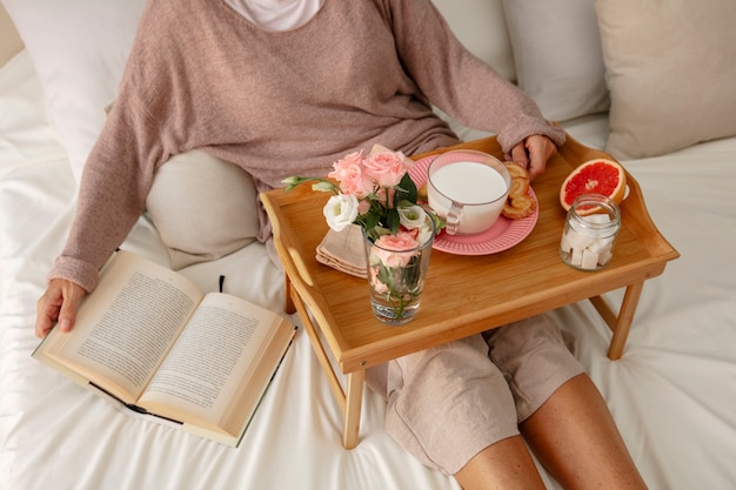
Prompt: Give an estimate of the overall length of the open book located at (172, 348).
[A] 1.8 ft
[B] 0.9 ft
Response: B

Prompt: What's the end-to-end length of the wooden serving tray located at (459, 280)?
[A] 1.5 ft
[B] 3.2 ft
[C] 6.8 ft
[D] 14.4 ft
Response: A

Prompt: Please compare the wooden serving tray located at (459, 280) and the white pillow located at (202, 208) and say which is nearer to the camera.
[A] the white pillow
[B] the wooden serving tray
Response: B

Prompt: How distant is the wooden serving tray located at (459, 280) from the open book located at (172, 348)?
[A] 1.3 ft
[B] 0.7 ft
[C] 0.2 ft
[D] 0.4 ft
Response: A

